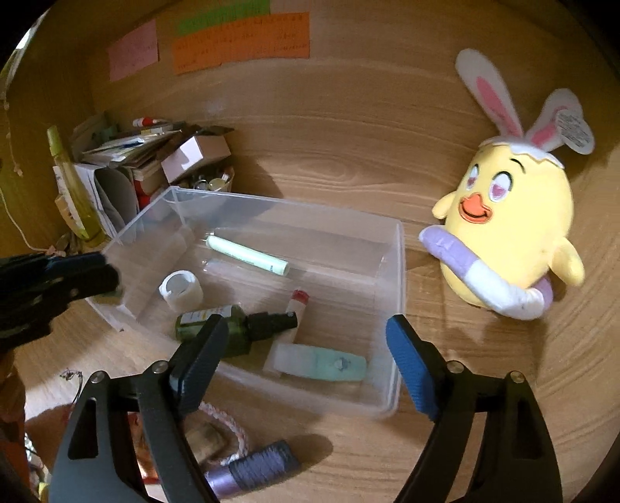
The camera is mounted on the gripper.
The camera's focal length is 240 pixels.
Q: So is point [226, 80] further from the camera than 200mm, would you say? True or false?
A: True.
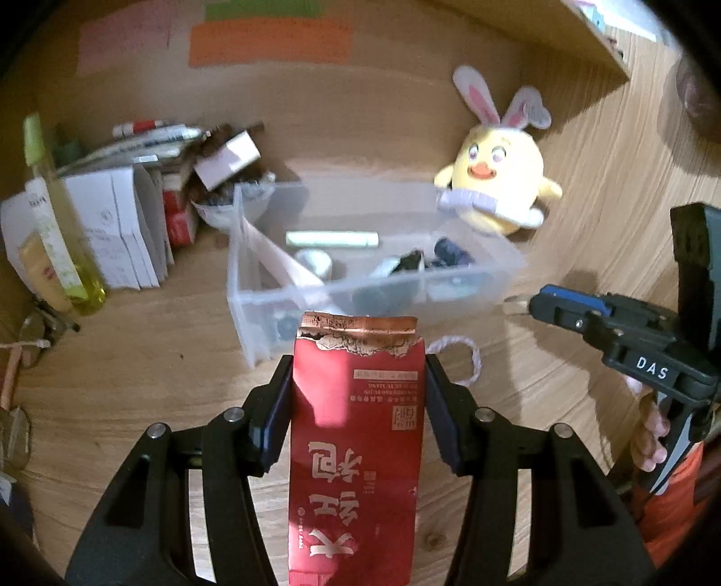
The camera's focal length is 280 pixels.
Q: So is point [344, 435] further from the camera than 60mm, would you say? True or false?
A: True.
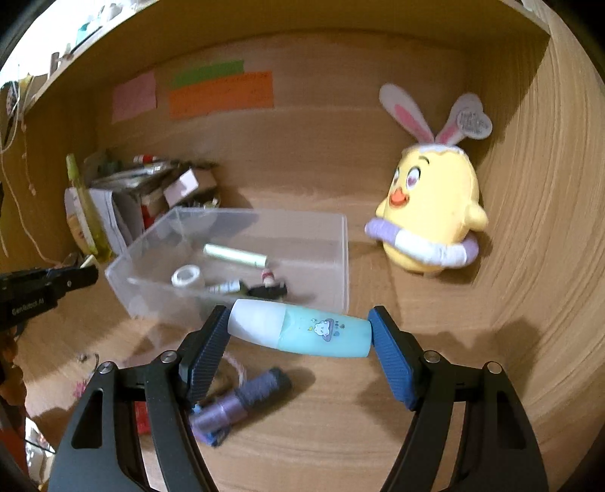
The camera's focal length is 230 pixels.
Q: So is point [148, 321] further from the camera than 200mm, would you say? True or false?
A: True.
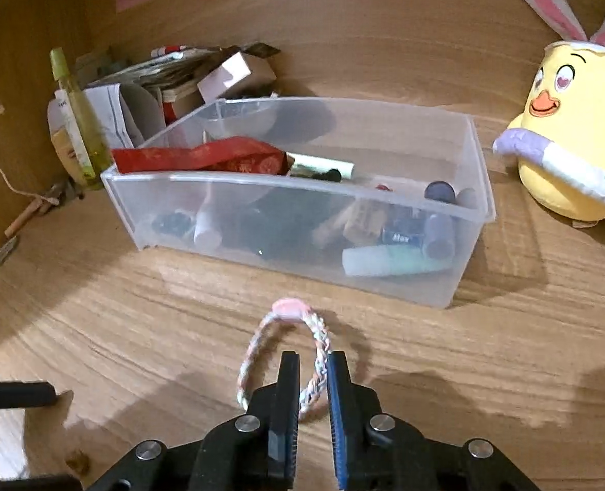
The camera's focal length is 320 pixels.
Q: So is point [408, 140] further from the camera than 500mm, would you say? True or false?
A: False.
